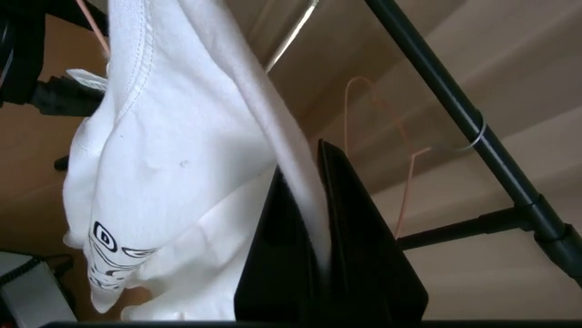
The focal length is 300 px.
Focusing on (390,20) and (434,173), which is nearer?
(390,20)

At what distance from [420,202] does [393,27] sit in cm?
43.6

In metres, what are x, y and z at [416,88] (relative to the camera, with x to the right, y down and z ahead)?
(0.222, -0.127, 0.500)

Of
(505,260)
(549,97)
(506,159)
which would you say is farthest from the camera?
(505,260)

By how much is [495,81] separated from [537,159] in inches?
5.46

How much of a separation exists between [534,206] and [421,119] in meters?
0.28

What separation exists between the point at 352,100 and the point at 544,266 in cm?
45.5

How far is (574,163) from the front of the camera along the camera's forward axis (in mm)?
411

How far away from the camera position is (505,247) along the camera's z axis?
0.53 meters

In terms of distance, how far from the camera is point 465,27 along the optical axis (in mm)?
410

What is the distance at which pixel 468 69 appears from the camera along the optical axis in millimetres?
441

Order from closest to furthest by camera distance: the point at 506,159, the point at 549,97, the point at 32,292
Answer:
the point at 506,159
the point at 549,97
the point at 32,292

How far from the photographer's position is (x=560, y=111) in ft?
1.25

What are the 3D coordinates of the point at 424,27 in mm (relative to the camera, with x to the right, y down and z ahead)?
(214, -209, 450)

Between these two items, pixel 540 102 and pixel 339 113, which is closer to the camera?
pixel 540 102

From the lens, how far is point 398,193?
64.5 cm

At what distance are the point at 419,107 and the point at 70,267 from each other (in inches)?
45.68

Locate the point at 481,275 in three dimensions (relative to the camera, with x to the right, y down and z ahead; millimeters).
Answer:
(399, 231, 590)

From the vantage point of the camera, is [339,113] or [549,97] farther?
[339,113]

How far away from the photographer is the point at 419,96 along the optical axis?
50.3cm

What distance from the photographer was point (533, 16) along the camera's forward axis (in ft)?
1.16

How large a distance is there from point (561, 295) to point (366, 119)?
18.25 inches

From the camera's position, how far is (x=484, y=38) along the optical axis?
1.320 ft
